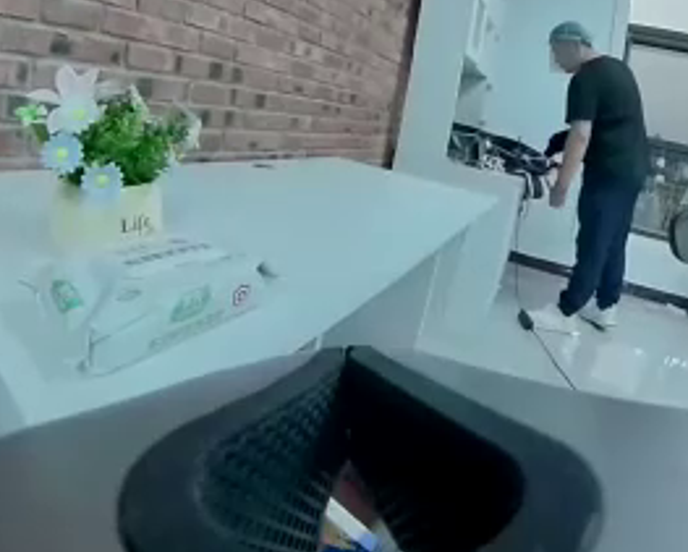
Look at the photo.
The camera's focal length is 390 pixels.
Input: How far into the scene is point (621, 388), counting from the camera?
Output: 1539 mm
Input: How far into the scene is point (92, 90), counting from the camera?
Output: 301 mm
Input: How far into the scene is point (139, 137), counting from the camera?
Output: 354 mm
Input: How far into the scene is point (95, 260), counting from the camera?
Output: 276 mm
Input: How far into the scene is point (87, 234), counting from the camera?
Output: 351 mm
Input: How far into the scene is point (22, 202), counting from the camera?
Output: 444 mm
